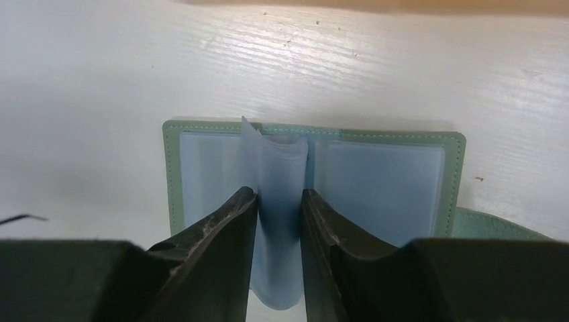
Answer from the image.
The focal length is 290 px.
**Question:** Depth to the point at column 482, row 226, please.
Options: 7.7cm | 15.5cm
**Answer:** 15.5cm

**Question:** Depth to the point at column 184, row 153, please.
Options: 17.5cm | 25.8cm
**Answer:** 17.5cm

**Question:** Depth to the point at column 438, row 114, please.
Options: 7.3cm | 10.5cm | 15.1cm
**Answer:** 15.1cm

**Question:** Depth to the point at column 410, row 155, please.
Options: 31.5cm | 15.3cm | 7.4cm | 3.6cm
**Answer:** 15.3cm

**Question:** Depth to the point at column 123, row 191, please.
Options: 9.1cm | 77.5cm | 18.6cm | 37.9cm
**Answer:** 18.6cm

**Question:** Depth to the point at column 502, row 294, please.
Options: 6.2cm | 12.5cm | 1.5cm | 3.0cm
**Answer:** 3.0cm

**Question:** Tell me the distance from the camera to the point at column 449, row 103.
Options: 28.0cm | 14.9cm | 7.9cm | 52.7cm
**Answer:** 14.9cm

